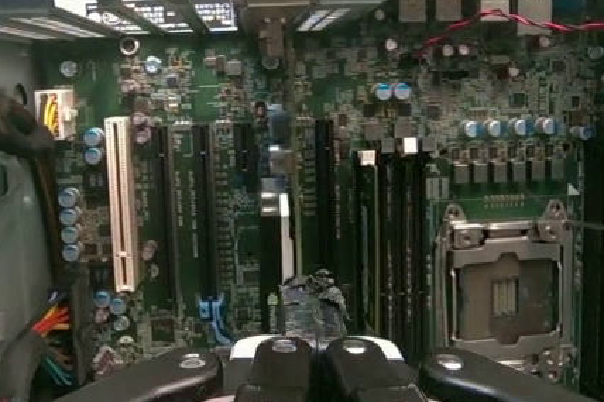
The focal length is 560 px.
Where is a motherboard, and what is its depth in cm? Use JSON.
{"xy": [394, 161], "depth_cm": 27.8}
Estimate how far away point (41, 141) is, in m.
0.229
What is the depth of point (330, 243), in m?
0.285
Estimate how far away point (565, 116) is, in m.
0.290
